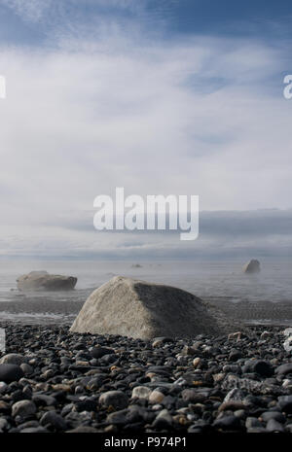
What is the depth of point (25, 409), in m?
4.227
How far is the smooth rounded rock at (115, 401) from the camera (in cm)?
439.1
